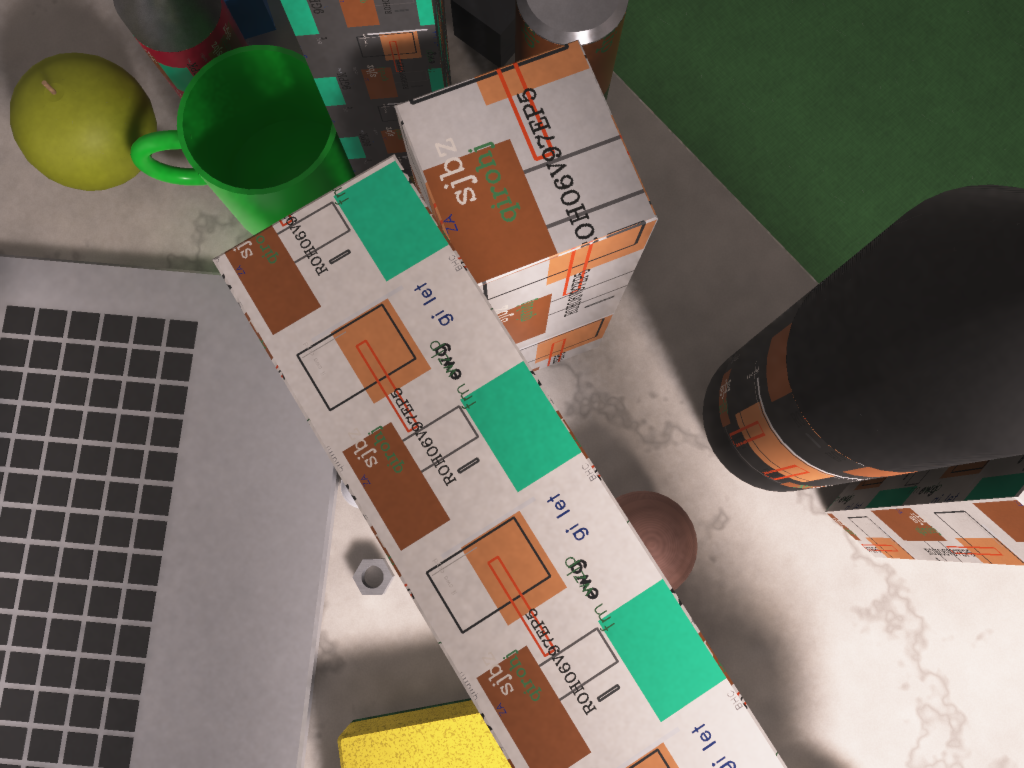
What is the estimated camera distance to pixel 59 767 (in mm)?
459

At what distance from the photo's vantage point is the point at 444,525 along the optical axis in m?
0.208

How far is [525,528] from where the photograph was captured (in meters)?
0.208

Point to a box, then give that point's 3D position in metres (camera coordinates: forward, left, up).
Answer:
[534, 196], at (0.306, -0.008, 0.066)

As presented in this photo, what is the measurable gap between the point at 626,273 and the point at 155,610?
0.315m

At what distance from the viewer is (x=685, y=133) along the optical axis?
3.916 ft

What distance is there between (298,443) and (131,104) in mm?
209

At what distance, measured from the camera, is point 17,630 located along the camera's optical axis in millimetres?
470

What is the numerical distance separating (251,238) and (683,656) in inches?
5.79

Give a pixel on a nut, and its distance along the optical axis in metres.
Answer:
[361, 579], 0.478 metres

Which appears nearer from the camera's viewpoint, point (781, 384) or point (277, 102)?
point (781, 384)

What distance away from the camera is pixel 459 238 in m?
0.303

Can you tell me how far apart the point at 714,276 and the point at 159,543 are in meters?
0.352

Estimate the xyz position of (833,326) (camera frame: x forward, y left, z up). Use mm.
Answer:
(301, -111, 20)

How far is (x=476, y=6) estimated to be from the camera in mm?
508

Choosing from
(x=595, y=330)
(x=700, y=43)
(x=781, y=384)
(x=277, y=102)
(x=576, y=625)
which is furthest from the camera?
(x=700, y=43)

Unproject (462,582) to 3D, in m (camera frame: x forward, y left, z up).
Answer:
(0.206, 0.012, -0.047)

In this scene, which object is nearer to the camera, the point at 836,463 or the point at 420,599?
the point at 420,599

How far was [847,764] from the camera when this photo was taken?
1.548 ft
